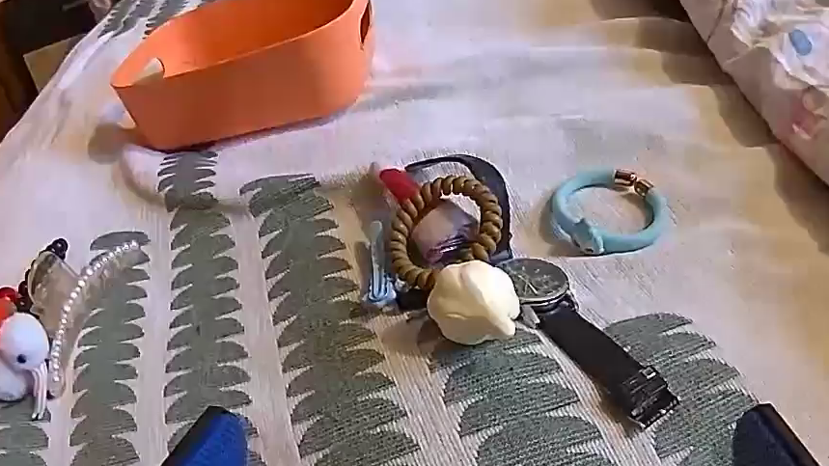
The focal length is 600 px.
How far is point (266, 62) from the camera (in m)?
0.35
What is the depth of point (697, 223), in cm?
30.2
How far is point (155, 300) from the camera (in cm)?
30.5
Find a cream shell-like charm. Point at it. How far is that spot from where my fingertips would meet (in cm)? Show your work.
Where the fingertips would meet: at (494, 409), depth ≈ 12.9 cm
Cream shell-like charm: at (475, 306), depth ≈ 22.4 cm
Forward = object depth - fingertip depth = 22.4 - 12.9 = 9.5 cm
Right of the fingertips ≈ -0.7 cm
Down from the fingertips ≈ -1.3 cm
Straight-line distance = √(forward² + right² + down²) = √(9.5² + (-0.7)² + (-1.3)²) = 9.6 cm
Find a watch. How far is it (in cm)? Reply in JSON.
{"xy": [630, 384], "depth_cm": 21.9}
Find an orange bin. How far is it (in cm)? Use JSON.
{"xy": [282, 53], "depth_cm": 35.0}
